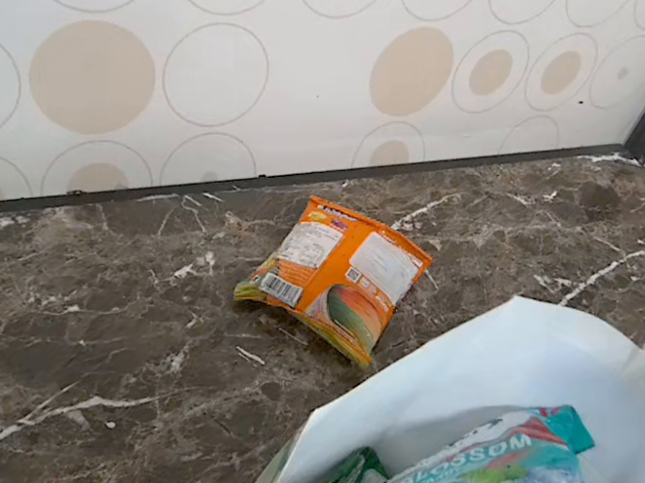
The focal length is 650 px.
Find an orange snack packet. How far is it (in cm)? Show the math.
Position in the image: (341, 269)
Edge pixels: (281, 245), (394, 309)
Span in pixels = √((394 - 281)² + (309 - 245)²) = 130 px
True span ≈ 11.6 cm
Distance = focal length · true span / span in pixels = 650 · 11.6 / 130 = 58.0 cm
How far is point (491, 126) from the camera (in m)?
0.840
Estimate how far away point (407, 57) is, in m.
0.711
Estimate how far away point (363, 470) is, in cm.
28.3
